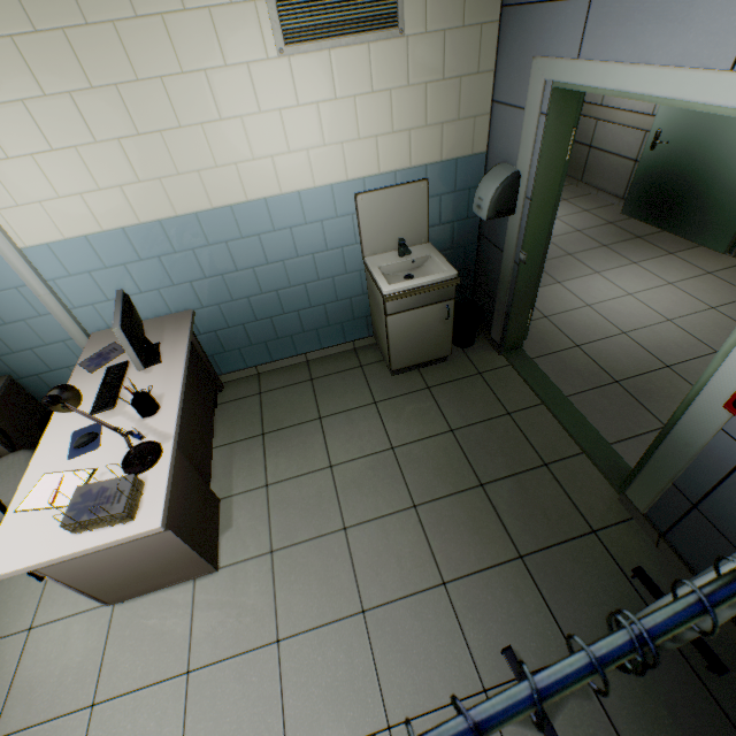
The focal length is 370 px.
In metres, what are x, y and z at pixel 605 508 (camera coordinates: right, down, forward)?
(1.55, 0.92, 2.40)

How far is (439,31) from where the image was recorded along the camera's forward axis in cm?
232

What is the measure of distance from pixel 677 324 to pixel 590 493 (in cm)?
222

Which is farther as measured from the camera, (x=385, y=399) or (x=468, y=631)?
(x=385, y=399)

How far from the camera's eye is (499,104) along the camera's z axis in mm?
2570

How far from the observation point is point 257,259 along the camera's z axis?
117 inches

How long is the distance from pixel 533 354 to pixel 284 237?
2460mm

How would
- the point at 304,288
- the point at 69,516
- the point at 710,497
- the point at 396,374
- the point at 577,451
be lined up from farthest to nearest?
the point at 396,374 > the point at 304,288 > the point at 577,451 > the point at 710,497 > the point at 69,516

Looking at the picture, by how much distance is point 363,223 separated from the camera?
2986mm

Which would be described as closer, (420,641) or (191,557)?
(420,641)

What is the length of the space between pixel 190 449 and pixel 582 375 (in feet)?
10.5

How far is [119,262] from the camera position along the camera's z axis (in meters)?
2.71

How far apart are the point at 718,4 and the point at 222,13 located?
2257 millimetres

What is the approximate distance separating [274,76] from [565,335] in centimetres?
321

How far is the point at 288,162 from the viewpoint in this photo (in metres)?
2.57

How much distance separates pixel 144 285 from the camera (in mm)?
2869

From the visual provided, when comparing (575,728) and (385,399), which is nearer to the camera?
(575,728)

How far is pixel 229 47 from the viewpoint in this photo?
6.95 ft

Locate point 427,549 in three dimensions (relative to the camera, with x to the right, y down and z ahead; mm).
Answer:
(377, 1152, 2340)

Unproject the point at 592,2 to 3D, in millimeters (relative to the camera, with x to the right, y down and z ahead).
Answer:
(1055, -1713, 1727)

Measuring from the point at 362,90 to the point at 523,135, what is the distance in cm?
109

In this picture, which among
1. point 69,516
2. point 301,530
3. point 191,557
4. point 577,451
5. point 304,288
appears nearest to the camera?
point 69,516

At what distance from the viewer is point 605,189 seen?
5664 mm
